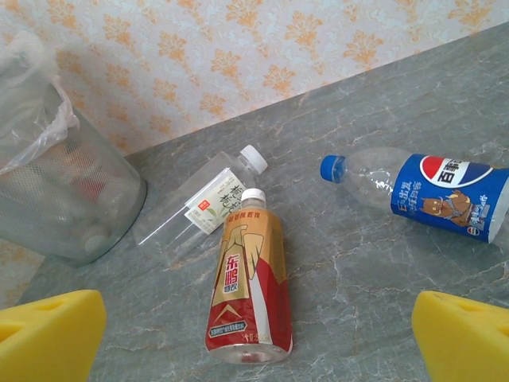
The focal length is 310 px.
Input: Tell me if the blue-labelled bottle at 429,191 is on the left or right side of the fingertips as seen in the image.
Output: Right
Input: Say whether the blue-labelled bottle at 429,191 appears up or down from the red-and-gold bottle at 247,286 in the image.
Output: Up
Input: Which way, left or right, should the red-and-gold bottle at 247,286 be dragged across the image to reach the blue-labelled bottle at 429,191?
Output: Right
